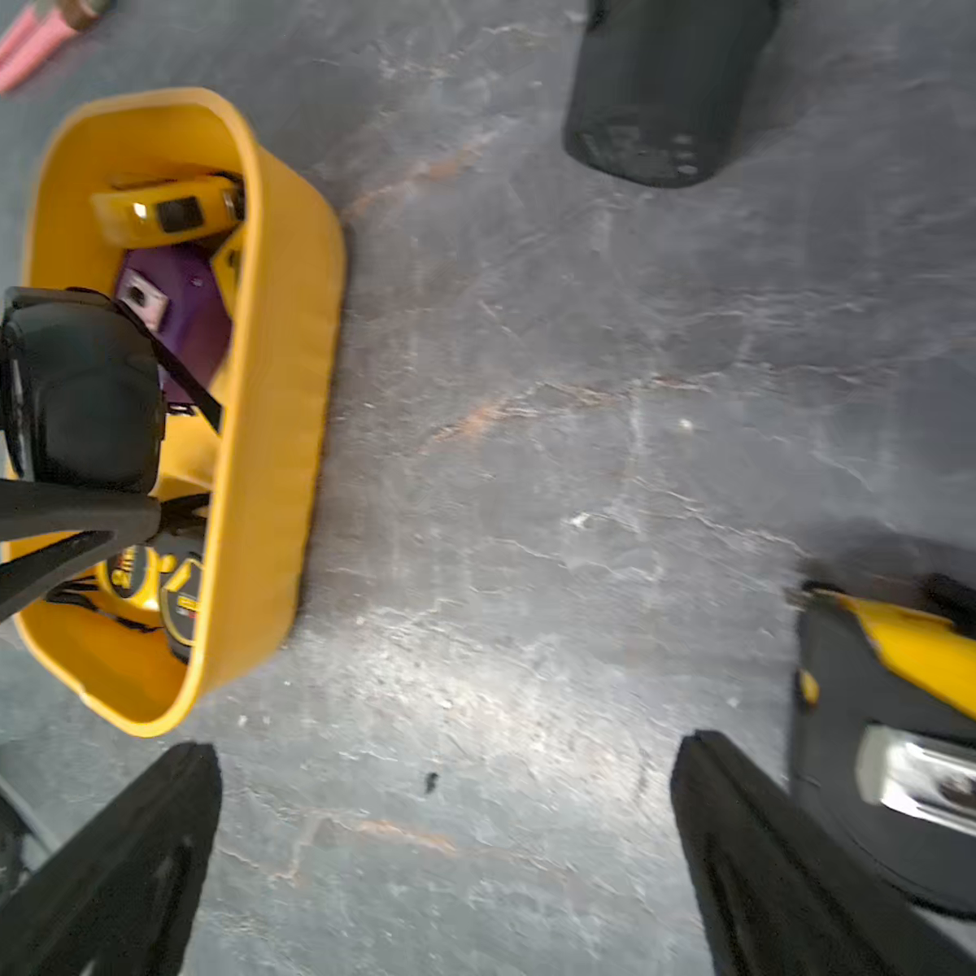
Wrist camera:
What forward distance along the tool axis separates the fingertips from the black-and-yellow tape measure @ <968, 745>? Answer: 1.0 inches
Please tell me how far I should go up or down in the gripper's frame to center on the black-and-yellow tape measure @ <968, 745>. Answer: 0.9 inches down
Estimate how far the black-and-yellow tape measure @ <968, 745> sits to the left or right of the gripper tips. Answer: 4.8 inches to the right
